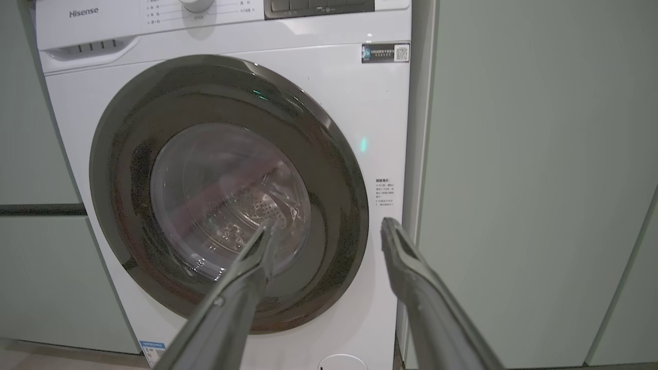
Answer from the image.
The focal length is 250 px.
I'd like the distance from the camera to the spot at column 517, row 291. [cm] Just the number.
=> 48.4
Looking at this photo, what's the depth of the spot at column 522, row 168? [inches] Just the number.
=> 16.3
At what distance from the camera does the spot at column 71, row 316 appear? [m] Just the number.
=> 0.585
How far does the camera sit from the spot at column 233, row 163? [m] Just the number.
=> 0.448
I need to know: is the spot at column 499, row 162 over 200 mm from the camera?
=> yep
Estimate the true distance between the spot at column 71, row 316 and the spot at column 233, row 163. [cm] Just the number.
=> 60.2
